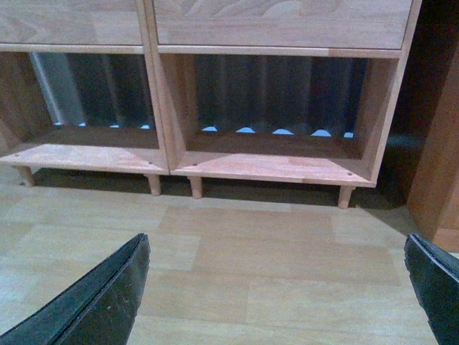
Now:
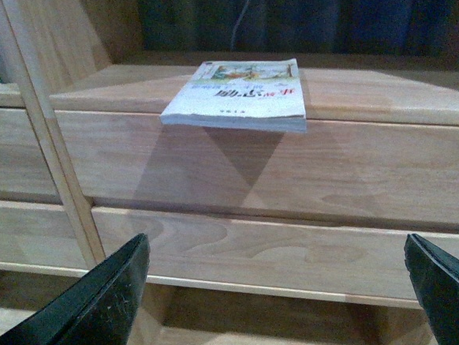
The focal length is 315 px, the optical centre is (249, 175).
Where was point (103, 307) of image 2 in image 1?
on the gripper
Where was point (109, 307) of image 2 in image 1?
on the gripper
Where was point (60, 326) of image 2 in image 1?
on the gripper
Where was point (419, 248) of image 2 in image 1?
on the gripper
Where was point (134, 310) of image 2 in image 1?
on the gripper
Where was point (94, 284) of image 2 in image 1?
on the gripper
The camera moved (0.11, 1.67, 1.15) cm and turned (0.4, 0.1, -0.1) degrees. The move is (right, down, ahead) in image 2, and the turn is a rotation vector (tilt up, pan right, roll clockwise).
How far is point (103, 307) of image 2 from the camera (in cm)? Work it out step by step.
Match in image 1: it moves with the camera, so can't triangulate
Estimated depth ≈ 7.4 cm
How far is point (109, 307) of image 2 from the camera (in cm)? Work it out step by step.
Match in image 1: it moves with the camera, so can't triangulate
Estimated depth ≈ 7.6 cm
